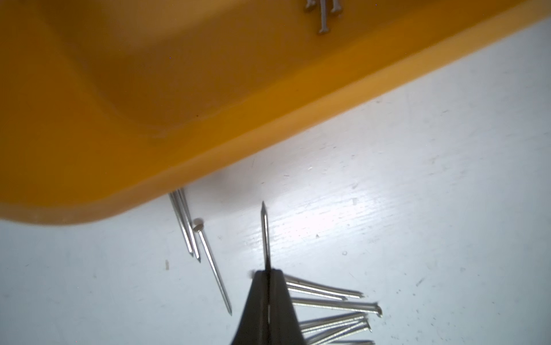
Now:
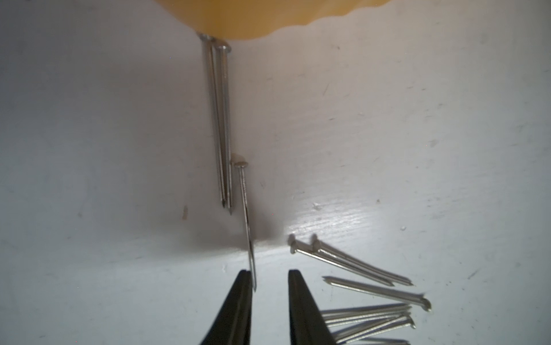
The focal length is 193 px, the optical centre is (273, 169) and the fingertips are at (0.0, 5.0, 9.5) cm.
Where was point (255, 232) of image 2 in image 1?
[222, 272]
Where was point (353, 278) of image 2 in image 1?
[310, 296]
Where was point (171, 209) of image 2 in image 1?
[156, 264]
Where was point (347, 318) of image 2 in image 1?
[311, 327]
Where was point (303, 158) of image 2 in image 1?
[247, 213]
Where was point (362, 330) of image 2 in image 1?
[327, 336]
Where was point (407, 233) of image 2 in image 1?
[349, 256]
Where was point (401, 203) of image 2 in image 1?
[337, 234]
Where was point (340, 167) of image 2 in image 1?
[278, 215]
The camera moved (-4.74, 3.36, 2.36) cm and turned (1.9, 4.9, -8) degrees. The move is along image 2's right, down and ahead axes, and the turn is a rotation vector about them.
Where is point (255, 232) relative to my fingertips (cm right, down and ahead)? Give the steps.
Same point in image 1: (222, 272)
Lens distortion: small
Without the rotation = (222, 272) rotated by (-1.9, -4.9, 8) degrees = (188, 274)
Shift in x = 188 - 255 = -67 px
Pixels from centre = 188 - 273 = -85 px
Depth = (focal length * move right - pixels from centre * move ahead) / shift = (193 * (-4.74) - (-85) * 2.36) / (-67) = (-914.82 - (-200.6)) / (-67) = -714.22 / (-67) = 10.7 cm
Right of the camera: about -1.0 cm
Down from the camera: about 3.3 cm
Offset = (right, down, depth) - fingertips = (-1.0, 3.3, 10.7) - (0.0, 5.0, 9.5) = (-1.0, -1.7, 1.2) cm
Between the fingers? no
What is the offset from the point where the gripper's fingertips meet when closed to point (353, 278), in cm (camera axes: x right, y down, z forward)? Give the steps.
Same point in image 1: (310, 296)
Lens distortion: small
Without the rotation = (310, 296) rotated by (-1.9, -4.9, 8) degrees = (275, 307)
Shift in x = 275 - 353 = -78 px
Pixels from centre = 275 - 273 = 2 px
Depth = (focal length * move right - pixels from centre * move ahead) / shift = (193 * (-4.74) - 2 * 2.36) / (-78) = (-914.82 - 4.72) / (-78) = -919.54 / (-78) = 11.8 cm
Right of the camera: about 4.9 cm
Down from the camera: about 6.2 cm
Offset = (right, down, depth) - fingertips = (4.9, 6.2, 11.8) - (0.0, 5.0, 9.5) = (4.9, 1.2, 2.3) cm
Between the fingers? no
